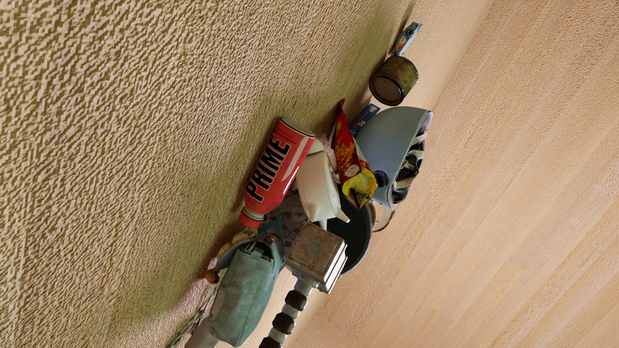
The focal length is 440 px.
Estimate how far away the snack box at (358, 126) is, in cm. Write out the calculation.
Edges: (332, 148), (377, 106)
Actual size ≈ 15.6 cm
Size in pixels = √((377 - 332)² + (148 - 106)²) = 62 px
Depth = focal length · actual size / size in pixels = 440 · 15.6 / 62 = 110.7 cm
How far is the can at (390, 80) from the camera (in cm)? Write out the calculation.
Edges: (409, 60), (377, 100)
Actual size ≈ 11.7 cm
Size in pixels = √((409 - 377)² + (100 - 60)²) = 51 px
Depth = focal length · actual size / size in pixels = 440 · 11.7 / 51 = 100.9 cm
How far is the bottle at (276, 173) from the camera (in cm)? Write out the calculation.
Edges: (299, 124), (246, 227)
Actual size ≈ 17.8 cm
Size in pixels = √((299 - 246)² + (227 - 124)²) = 116 px
Depth = focal length · actual size / size in pixels = 440 · 17.8 / 116 = 67.5 cm
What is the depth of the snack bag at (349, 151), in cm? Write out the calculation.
Edges: (337, 103), (373, 195)
Actual size ≈ 19.6 cm
Size in pixels = √((373 - 337)² + (195 - 103)²) = 99 px
Depth = focal length · actual size / size in pixels = 440 · 19.6 / 99 = 87.1 cm
